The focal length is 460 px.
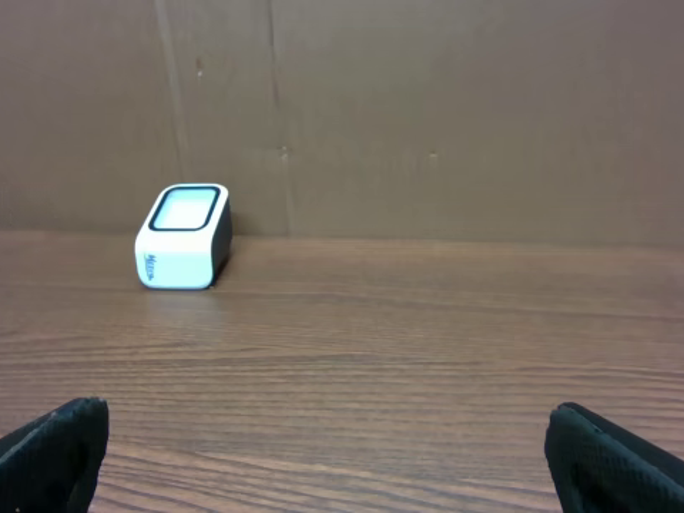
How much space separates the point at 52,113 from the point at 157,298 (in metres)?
0.34

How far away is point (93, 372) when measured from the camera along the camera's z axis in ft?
1.29

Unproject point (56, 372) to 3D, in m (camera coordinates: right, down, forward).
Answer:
(-0.251, 0.102, 0.396)

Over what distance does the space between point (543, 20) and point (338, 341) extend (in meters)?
0.41

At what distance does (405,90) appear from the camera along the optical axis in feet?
1.82

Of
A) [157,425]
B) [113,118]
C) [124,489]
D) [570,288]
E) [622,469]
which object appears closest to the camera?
[622,469]

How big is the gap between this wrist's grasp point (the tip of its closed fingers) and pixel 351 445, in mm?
244

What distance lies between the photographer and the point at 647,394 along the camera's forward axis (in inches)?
14.15

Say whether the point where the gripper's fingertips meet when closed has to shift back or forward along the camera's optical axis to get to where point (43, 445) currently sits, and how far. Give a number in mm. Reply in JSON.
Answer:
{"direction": "back", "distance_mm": 21}

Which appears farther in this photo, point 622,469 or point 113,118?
point 113,118

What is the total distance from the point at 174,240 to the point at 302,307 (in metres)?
0.16

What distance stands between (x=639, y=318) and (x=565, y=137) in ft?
0.73

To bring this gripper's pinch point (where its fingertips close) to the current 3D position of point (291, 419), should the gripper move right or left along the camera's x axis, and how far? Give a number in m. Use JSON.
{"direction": "left", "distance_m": 0.035}

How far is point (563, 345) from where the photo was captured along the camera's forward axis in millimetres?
416

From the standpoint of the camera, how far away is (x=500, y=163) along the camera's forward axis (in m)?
0.57

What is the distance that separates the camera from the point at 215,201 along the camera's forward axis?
54.9 cm

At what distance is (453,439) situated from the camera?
322mm

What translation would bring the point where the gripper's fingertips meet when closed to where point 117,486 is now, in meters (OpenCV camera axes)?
(-0.141, 0.113, 0.196)

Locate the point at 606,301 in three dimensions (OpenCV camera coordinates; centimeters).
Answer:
(27.2, 4.6, 48.2)

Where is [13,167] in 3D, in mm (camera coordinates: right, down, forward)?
(-498, -135, 679)

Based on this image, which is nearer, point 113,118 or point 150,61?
point 150,61

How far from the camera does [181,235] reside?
508mm

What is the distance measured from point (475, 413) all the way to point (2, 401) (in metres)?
0.38

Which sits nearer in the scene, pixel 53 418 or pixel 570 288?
pixel 53 418

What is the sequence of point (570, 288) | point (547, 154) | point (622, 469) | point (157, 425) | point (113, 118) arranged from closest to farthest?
point (622, 469) < point (157, 425) < point (570, 288) < point (547, 154) < point (113, 118)

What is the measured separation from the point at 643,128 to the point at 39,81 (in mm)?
771

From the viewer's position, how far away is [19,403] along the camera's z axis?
36.0cm
